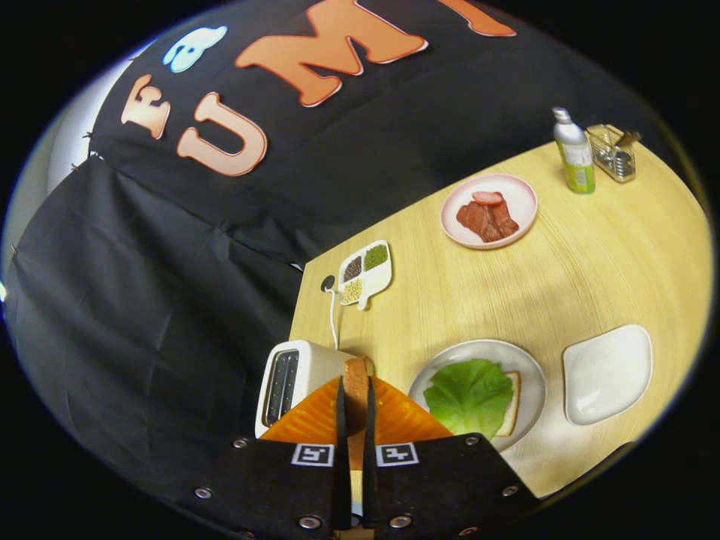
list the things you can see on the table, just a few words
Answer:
toaster, plates, lettuce, bread, meat slices, divided dish, bottle, wire basket
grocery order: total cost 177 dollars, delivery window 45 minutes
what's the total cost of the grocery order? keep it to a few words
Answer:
177 dollars
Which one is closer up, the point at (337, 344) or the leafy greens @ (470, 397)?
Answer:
The closer one is the leafy greens @ (470, 397).
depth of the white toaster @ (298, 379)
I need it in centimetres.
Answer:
About 28.2 cm.
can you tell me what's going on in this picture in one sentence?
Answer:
a robot gripper is holding a piece of brown bread over a light wooden table set with a toaster, plates of food and a bottle, in front of a black cloth backdrop with big letters on it.
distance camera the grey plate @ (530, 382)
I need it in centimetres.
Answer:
Estimated at 21.9 cm.
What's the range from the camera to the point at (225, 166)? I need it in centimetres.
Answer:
The point at (225, 166) sits about 65.7 cm away.
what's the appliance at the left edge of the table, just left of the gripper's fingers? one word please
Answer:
toaster
